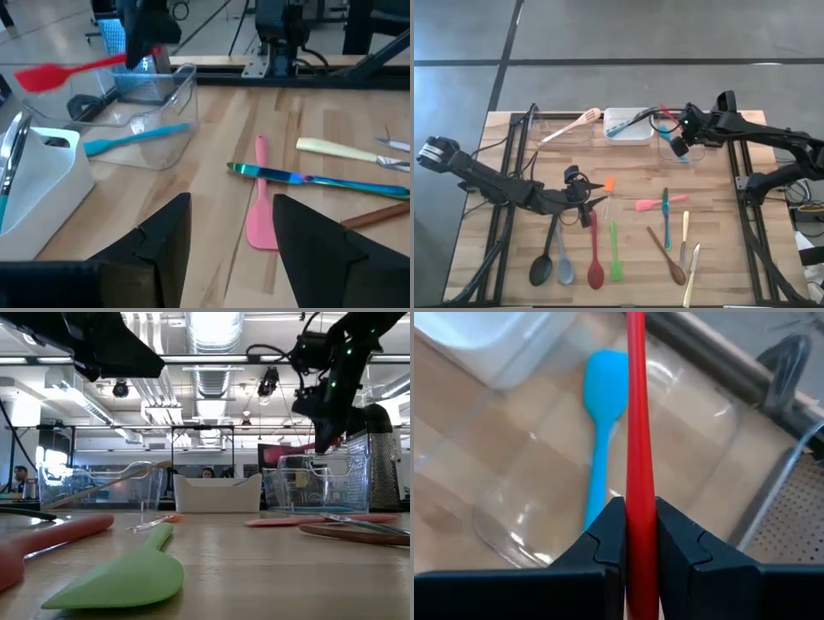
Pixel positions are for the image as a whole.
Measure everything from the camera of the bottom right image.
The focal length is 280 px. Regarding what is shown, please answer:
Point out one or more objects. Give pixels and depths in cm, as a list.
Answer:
- blue spatula (602, 390): 23.6 cm

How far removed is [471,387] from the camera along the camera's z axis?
23.2cm

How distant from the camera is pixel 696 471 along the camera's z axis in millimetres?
247

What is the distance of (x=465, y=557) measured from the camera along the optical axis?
21.4 centimetres

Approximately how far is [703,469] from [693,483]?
0.015m

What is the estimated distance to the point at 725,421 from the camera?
256 mm

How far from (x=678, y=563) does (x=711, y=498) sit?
0.186 m

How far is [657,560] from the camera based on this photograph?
86 millimetres

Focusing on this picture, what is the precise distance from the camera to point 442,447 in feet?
0.730

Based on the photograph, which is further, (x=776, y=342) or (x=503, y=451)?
(x=776, y=342)

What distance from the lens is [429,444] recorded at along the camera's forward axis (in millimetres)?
222

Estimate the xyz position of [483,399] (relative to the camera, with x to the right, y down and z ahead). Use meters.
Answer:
(-0.114, -0.056, 0.232)

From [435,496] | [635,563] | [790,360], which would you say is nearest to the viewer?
[635,563]

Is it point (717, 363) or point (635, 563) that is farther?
point (717, 363)

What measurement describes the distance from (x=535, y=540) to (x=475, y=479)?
69mm

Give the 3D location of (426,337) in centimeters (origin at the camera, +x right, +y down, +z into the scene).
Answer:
(-16.0, -10.7, 22.7)

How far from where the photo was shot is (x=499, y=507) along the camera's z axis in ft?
0.728

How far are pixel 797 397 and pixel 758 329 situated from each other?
7.4 centimetres
